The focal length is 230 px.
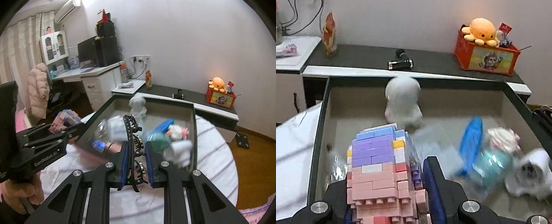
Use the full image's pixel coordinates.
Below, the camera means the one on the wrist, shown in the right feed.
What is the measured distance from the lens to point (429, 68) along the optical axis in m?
1.166

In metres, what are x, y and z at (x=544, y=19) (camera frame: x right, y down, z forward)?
(0.886, -0.600, 1.271)

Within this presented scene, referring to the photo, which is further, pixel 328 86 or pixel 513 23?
pixel 513 23

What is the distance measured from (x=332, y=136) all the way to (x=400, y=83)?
0.365 ft

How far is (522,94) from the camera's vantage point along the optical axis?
3.738 ft

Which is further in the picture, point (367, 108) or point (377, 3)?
point (377, 3)

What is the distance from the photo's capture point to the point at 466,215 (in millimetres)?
76

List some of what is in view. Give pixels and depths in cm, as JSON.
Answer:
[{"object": "small white toy", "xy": [533, 172], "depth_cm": 24.1}, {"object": "teal toy", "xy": [493, 163], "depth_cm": 22.5}, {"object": "open dark-rimmed box", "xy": [319, 142], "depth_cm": 21.7}, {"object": "white figurine", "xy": [403, 99], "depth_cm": 28.9}, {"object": "dark shelf", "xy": [428, 60], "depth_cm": 123.7}, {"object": "plush octopus", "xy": [484, 32], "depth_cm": 109.6}]

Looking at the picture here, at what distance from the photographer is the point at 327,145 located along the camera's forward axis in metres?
0.251

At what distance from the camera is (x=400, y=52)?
3.939 ft

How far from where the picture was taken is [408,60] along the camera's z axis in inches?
44.12

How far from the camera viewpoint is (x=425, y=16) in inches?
48.28

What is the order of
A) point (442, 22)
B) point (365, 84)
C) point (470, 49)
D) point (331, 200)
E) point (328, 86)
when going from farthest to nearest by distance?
point (442, 22)
point (470, 49)
point (365, 84)
point (328, 86)
point (331, 200)

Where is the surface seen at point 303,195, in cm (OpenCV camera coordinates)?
(-11.4, 9.0, 21.3)

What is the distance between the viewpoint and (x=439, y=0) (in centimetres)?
117.5

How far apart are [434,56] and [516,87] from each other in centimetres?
49.0

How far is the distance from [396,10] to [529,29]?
869mm

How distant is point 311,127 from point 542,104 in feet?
6.094
